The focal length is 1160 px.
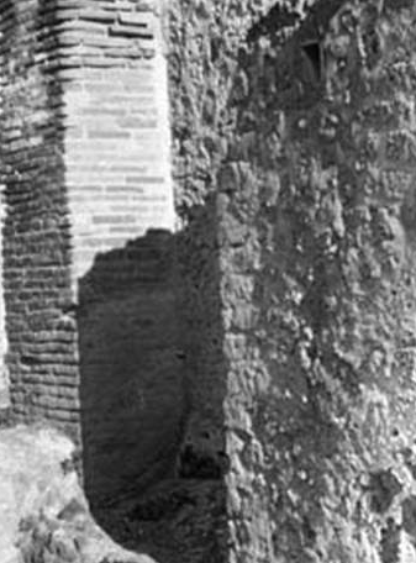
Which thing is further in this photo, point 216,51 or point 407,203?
point 216,51

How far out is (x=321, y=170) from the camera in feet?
15.2

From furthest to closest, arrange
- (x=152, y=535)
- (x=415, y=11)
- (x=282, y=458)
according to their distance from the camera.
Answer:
1. (x=152, y=535)
2. (x=282, y=458)
3. (x=415, y=11)

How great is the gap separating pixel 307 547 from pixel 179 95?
4791 mm

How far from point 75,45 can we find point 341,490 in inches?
198

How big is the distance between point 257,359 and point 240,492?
24.1 inches

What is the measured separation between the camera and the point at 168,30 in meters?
8.85

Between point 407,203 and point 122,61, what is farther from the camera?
point 122,61

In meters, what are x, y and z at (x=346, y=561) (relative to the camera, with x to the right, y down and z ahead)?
(0.55, 1.11, 4.51)

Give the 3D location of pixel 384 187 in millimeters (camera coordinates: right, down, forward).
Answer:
(649, -345, 4282)

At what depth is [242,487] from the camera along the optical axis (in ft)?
16.8

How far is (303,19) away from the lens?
188 inches

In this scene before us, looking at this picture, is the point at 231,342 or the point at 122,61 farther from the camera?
the point at 122,61

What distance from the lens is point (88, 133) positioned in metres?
8.58

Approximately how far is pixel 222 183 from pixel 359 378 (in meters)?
1.27

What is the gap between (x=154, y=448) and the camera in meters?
8.61

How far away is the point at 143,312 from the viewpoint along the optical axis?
8.63 meters

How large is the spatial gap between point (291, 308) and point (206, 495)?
3.40 meters

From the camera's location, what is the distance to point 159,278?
28.6ft

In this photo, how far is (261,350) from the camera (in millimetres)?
5002

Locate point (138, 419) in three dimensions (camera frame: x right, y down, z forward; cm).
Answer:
(-51, 102, 853)

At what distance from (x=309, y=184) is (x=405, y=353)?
90cm

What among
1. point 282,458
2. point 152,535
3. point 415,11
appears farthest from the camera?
point 152,535
